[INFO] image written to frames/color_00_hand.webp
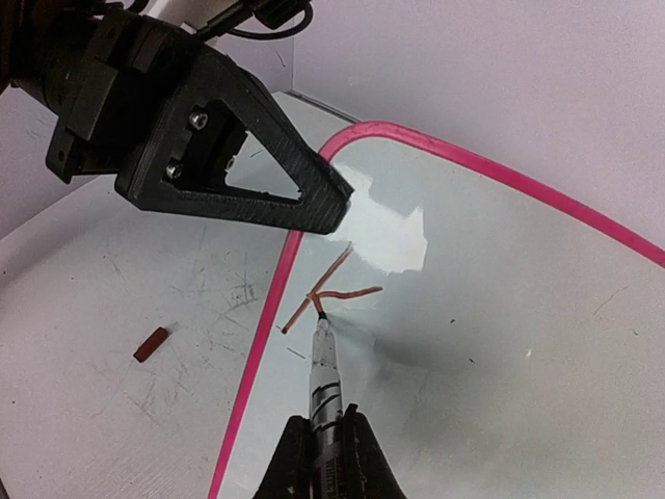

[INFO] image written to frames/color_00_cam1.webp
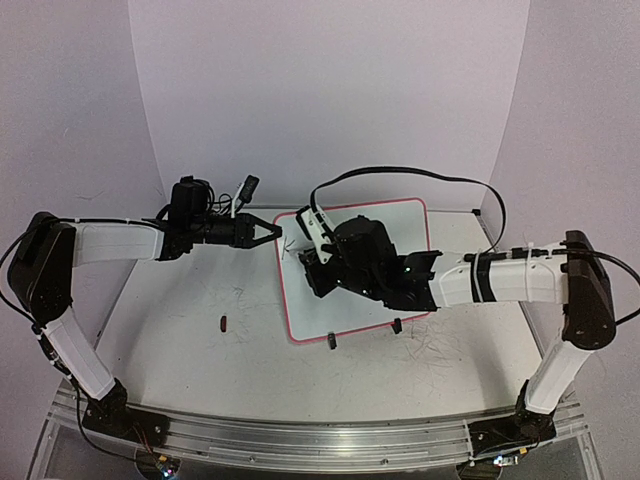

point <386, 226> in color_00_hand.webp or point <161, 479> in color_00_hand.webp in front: point <386, 226> in color_00_hand.webp
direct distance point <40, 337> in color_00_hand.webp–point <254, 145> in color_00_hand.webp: 42.2 cm
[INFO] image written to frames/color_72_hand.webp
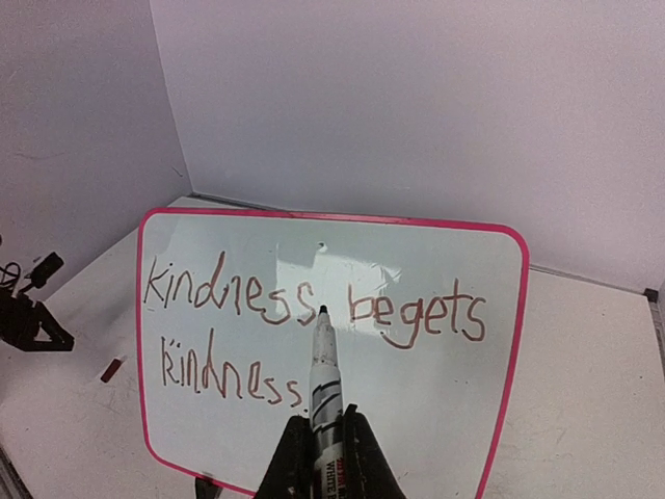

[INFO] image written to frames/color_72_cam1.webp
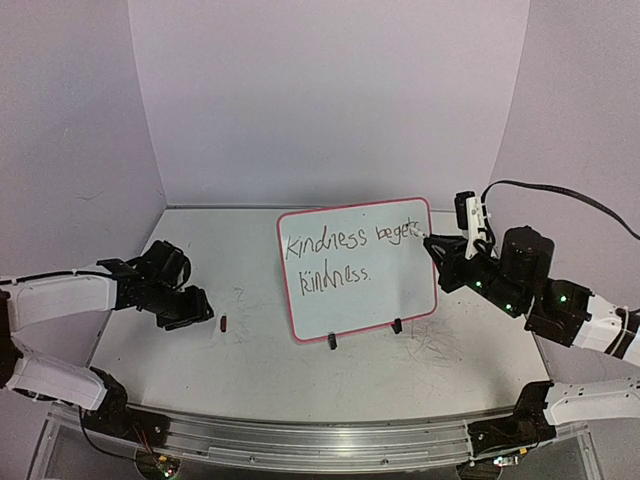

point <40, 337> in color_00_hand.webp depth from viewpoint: 30.8 cm
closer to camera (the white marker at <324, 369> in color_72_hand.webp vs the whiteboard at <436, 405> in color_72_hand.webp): the white marker
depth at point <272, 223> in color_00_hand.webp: 13.3 cm
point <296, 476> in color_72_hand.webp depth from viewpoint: 6.3 cm
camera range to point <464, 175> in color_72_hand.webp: 58.2 cm
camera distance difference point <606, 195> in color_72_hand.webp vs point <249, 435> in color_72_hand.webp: 15.8 cm
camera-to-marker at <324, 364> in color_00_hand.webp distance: 11.4 cm
